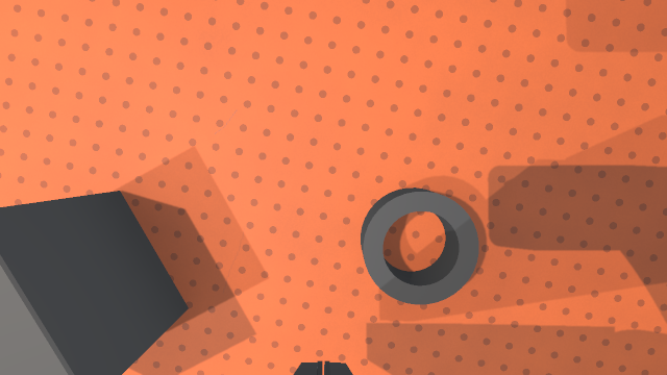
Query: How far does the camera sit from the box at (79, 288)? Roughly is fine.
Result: 5 in
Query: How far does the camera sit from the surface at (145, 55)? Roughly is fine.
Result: 6 in
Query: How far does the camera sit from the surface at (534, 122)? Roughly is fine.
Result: 6 in
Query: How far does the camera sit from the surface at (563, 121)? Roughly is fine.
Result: 6 in
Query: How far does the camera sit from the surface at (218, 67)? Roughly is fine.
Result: 6 in
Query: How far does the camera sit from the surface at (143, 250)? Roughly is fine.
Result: 6 in
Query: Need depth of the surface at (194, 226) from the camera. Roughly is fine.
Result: 7 in
